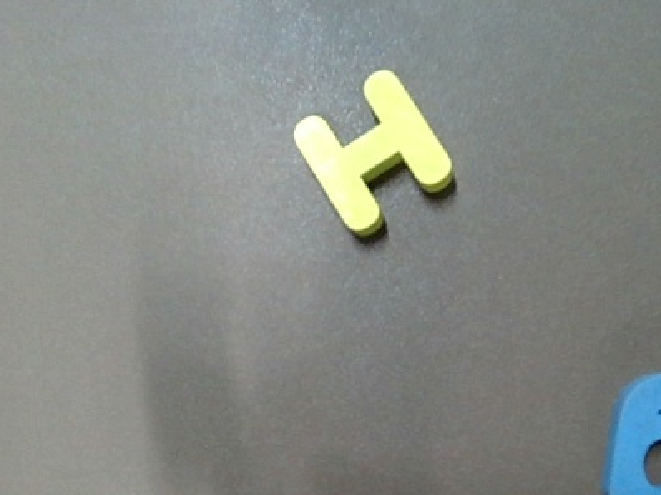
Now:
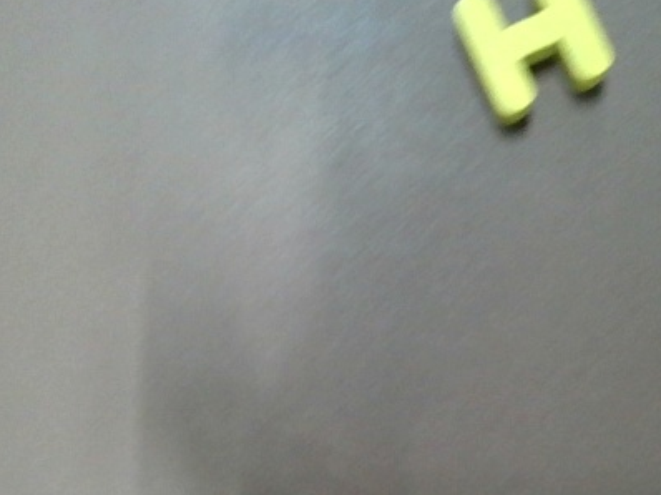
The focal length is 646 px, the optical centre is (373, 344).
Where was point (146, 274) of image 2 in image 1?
[44, 428]
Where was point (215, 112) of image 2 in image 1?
[88, 263]
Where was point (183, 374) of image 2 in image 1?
out of view
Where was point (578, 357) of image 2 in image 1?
[465, 462]
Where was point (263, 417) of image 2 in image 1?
out of view
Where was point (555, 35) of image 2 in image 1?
[393, 148]
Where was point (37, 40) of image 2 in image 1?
out of view
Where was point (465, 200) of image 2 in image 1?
[334, 318]
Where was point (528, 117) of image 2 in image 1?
[386, 227]
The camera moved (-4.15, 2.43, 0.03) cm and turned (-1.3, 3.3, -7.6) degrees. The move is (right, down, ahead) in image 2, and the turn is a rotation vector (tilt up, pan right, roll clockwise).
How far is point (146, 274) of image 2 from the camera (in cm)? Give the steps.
Match in image 1: (44, 428)
Lens distortion: small
With the camera's turn undone = (44, 428) rotated by (1.3, -3.3, 7.6) degrees = (-11, 368)
Shift in x = -11 - 146 = -157 px
Pixels from centre = -11 - 373 = -384 px
Depth = (focal length × move right - pixels from centre × move ahead) / shift = (646 × (-4.15) - (-384) × 0.03) / (-157) = (-2680.9 - (-11.52)) / (-157) = -2669.38 / (-157) = 17.0 cm
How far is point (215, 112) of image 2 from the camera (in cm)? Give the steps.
Match in image 1: (88, 263)
Lens distortion: small
With the camera's turn undone = (88, 263) rotated by (1.3, -3.3, 7.6) degrees = (56, 205)
Shift in x = 56 - 215 = -159 px
Pixels from centre = 56 - 373 = -317 px
Depth = (focal length × move right - pixels from centre × move ahead) / shift = (646 × (-4.15) - (-317) × 0.03) / (-159) = (-2680.9 - (-9.51)) / (-159) = -2671.39 / (-159) = 16.8 cm
